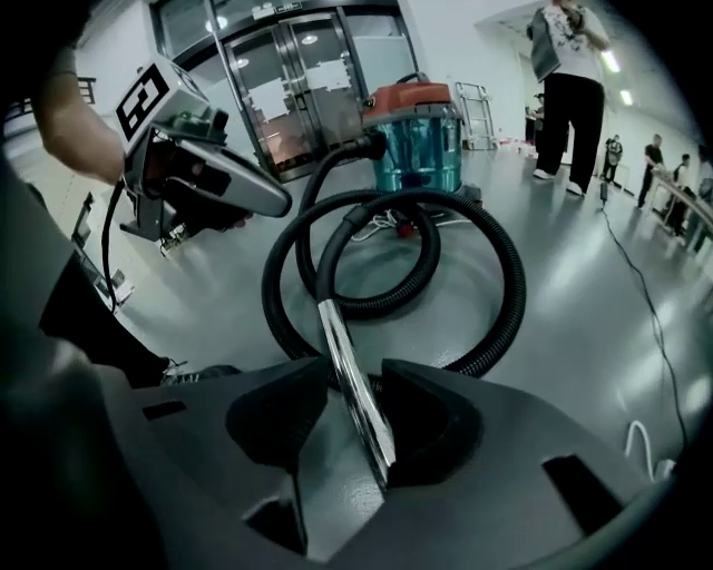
Could you tell me how far apart the blue tank near column 414, row 139 and the spot at pixel column 245, row 312 really are?
(a) 379 mm
(b) 685 mm
b
Could you tell me how far apart the spot at pixel column 437, row 307 and the spot at pixel column 235, row 353 really are?
(a) 658 mm
(b) 469 mm
b
Could you tell me how far apart the spot at pixel column 273, row 155 and the spot at pixel column 354, row 134 really are?
(a) 665 mm
(b) 1251 mm
b
Could you tell me how far apart the spot at pixel column 348, row 245 and the spot at pixel column 274, row 320 really are?
(a) 168 mm
(b) 343 mm
b
Which of these two is further from the camera: the blue tank near column 414, row 139, the spot at pixel column 348, row 245?
(a) the spot at pixel column 348, row 245
(b) the blue tank near column 414, row 139
a
How far off is the spot at pixel column 274, row 320 from whoever took this picture?
(a) 567 mm
(b) 170 mm
(c) 310 mm
(d) 93 mm
c
Checking: how far is the spot at pixel column 245, row 312 from my camera right now?
(a) 706 mm
(b) 267 mm
(c) 434 mm
c
Pick the nearer of the spot at pixel column 235, row 353 and the spot at pixel column 354, row 134.
(a) the spot at pixel column 354, row 134
(b) the spot at pixel column 235, row 353
b
